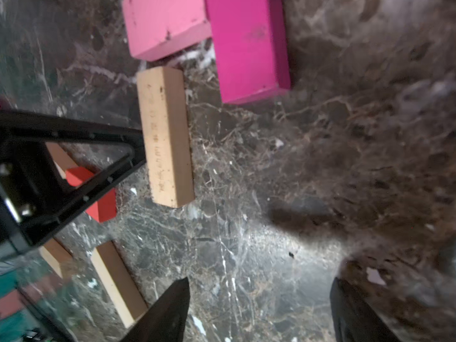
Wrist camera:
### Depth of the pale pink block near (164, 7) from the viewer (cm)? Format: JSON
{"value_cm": 10.5}

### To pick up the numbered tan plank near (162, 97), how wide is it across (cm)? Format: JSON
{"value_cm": 2.7}

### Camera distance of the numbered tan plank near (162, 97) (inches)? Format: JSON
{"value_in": 4.7}

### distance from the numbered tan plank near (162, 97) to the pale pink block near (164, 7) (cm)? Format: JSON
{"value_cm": 4.0}

